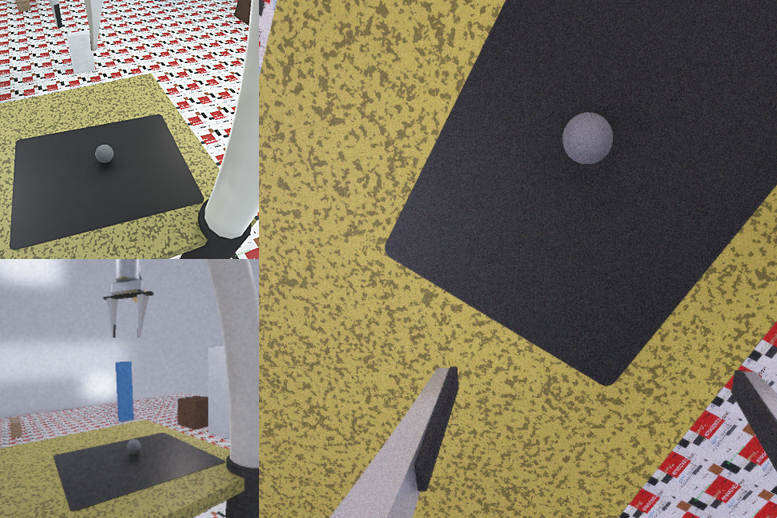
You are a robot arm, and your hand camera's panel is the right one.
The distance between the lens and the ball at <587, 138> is 345 millimeters.
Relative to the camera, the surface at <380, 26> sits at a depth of 385 millimeters.
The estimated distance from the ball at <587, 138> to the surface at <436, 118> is 139 millimeters.
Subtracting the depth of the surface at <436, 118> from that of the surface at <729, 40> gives -60 millimeters.
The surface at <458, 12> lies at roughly 370 millimeters from the camera.
